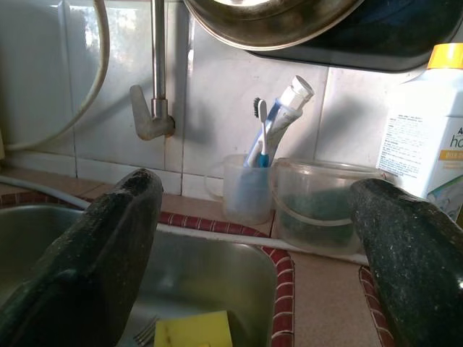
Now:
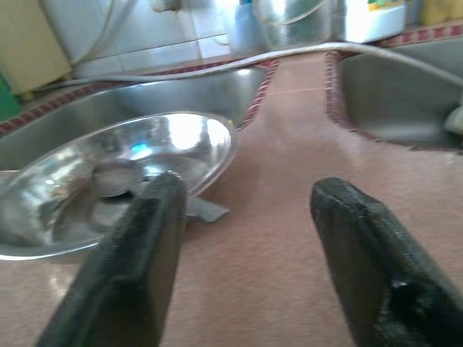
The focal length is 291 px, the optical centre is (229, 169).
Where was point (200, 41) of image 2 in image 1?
[185, 176]
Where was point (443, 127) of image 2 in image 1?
out of view
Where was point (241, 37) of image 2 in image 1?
[243, 202]
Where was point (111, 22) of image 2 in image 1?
[80, 120]
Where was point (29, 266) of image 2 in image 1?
out of view
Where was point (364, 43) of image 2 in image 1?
hidden
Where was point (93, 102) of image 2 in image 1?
[12, 220]
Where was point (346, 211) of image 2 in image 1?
on the gripper
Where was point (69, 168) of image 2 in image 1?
out of view
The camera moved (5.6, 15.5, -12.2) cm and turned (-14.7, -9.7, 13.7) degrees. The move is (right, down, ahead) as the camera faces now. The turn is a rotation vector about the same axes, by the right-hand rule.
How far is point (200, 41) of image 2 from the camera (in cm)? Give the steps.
Same point in image 1: (185, 176)
Lens distortion: small
Corrected for the turn = (185, 176) rotated by (14.7, 9.7, -13.7) degrees = (228, 106)
Disparity in y = 106 - 41 = 65 px
Pixels from centre = 106 - 169 = -63 px
Depth = (focal length * move down - pixels from centre * move ahead) / disparity = (291 * 15.5 - (-63) * (-12.2)) / 65 = (4510.5 - 768.6) / 65 = 3741.9 / 65 = 57.6 cm
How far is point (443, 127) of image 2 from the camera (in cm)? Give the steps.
Same point in image 1: out of view, so can't triangulate
Estimated depth: about 43.8 cm
